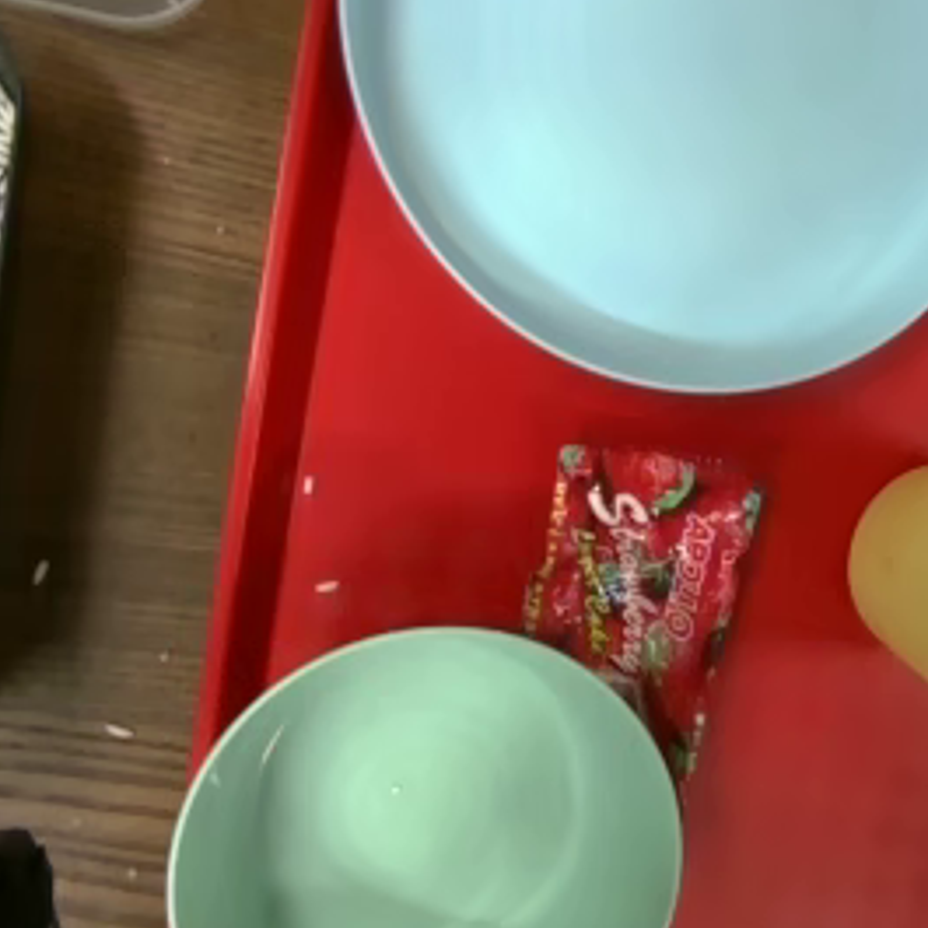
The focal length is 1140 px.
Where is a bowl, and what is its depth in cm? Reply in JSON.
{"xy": [428, 835], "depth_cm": 31.0}
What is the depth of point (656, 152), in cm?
30.1
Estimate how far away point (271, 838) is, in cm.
29.7
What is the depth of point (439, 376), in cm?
29.7
